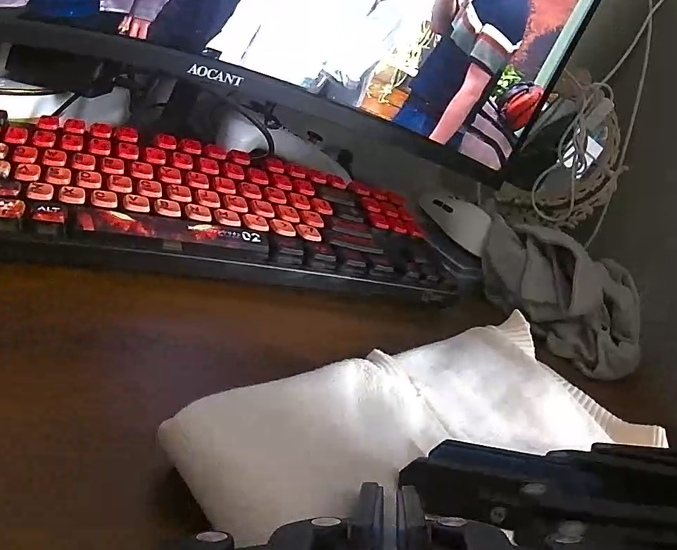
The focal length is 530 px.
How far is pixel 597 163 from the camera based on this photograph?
51.9cm

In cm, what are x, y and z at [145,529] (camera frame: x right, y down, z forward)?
(-6.4, 7.8, 14.6)

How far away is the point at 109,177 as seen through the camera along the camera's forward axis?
11.16 inches

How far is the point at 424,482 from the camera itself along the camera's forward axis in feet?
0.501

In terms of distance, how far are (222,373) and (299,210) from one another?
0.522 ft

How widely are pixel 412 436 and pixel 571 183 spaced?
1.466 feet

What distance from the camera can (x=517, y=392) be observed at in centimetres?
29.1

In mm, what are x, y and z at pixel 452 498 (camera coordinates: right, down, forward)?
(35, 69, 149)

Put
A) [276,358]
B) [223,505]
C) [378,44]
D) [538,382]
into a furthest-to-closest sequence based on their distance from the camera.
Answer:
1. [378,44]
2. [538,382]
3. [276,358]
4. [223,505]

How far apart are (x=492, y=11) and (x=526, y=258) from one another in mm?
229

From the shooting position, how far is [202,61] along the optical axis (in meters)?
0.346

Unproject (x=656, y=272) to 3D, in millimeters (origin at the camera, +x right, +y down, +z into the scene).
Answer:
(327, -16, 475)

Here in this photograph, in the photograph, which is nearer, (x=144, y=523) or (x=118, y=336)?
(x=144, y=523)

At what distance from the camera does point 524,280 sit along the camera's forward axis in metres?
0.440

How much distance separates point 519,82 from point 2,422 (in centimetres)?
48.4

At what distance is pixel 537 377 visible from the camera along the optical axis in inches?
12.18

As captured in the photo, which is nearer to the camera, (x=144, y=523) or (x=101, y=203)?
(x=144, y=523)

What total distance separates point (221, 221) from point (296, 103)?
0.465 feet

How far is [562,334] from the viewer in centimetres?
42.8

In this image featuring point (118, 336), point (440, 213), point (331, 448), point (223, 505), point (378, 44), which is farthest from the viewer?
point (440, 213)

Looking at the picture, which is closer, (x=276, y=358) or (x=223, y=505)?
(x=223, y=505)

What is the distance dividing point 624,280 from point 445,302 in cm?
24.4

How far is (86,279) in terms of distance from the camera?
0.245m
